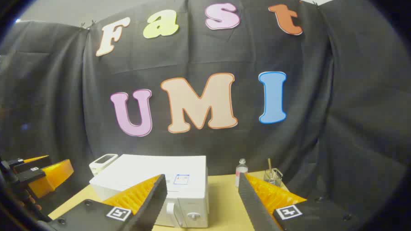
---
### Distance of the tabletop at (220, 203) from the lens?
56.5 cm

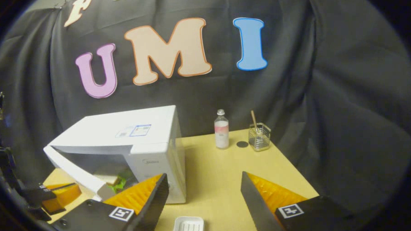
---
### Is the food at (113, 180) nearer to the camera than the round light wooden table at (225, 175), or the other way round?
The food

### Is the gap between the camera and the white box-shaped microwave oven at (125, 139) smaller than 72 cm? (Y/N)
Y

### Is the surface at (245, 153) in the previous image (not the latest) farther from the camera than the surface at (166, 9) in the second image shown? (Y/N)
Y

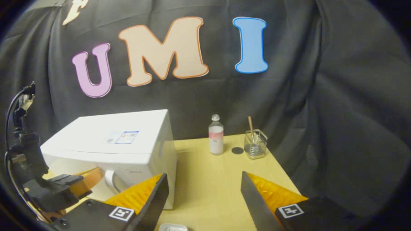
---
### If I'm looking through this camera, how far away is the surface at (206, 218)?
31.4 cm

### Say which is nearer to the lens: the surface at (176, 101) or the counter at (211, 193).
The counter at (211, 193)

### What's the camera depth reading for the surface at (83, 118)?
45.9 cm

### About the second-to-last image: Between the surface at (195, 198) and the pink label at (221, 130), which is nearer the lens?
The surface at (195, 198)

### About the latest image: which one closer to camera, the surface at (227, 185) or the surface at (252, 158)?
The surface at (227, 185)

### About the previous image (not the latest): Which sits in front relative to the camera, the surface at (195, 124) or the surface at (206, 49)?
The surface at (206, 49)

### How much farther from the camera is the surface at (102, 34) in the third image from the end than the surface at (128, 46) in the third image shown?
14.4 cm

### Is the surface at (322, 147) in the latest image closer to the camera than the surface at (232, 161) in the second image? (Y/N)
N

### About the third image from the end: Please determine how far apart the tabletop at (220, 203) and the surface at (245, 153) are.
33.4 cm

